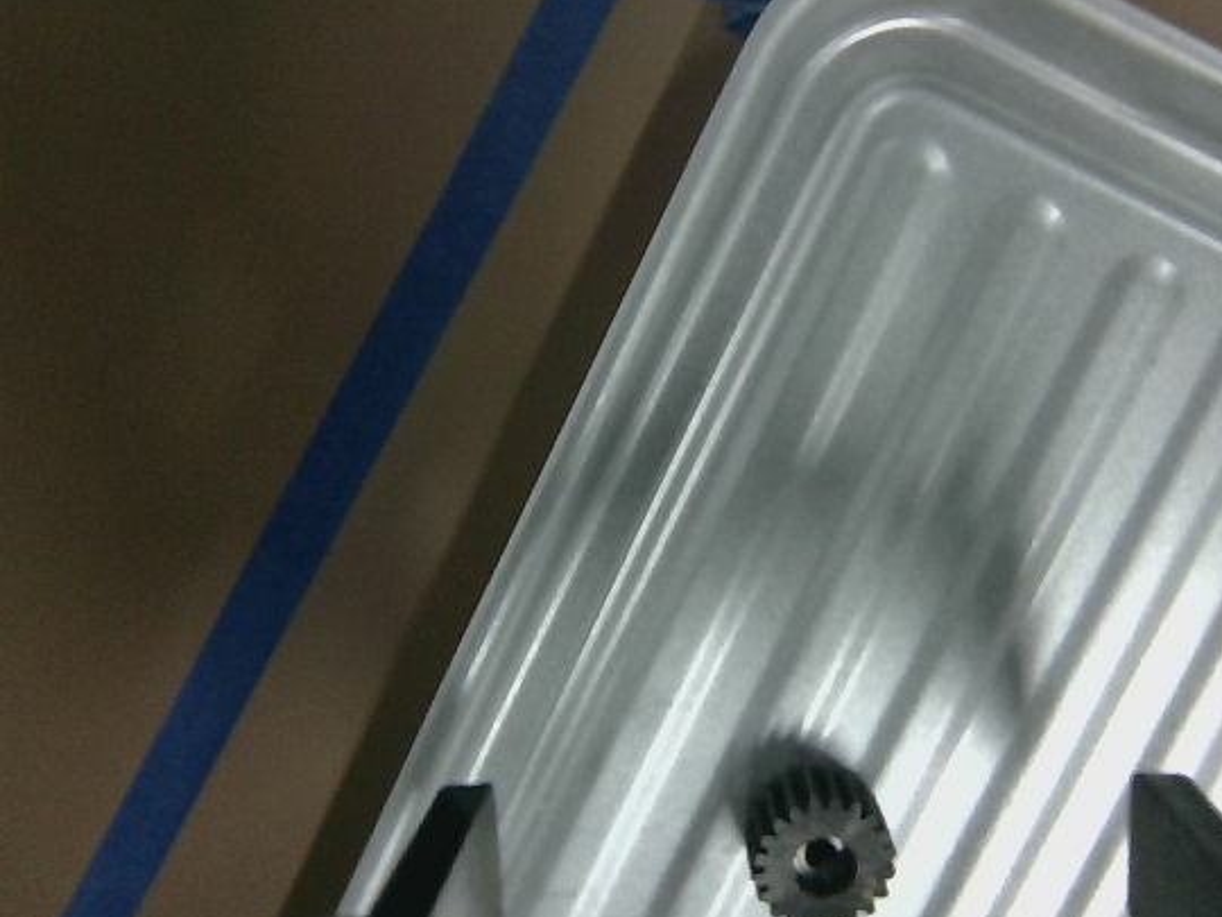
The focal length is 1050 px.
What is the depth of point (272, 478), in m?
0.16
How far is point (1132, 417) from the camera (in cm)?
16.1
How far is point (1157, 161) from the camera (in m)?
0.16
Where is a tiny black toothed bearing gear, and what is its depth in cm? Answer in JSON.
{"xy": [822, 854], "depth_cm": 15.6}
